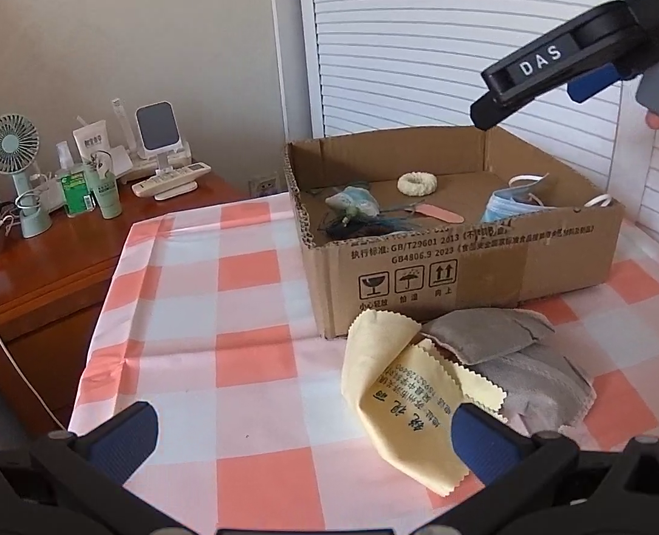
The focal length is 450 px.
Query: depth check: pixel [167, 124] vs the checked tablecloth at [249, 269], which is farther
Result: That would be pixel [167, 124].
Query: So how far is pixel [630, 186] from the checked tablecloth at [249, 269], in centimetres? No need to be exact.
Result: Best guess: 46 centimetres.
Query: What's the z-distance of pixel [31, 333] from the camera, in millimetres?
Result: About 519 millimetres.
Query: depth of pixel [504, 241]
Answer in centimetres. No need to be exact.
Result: Close to 30 centimetres.
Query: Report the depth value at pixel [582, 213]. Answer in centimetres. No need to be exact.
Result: That's 30 centimetres.
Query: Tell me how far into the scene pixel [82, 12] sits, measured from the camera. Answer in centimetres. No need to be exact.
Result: About 70 centimetres.
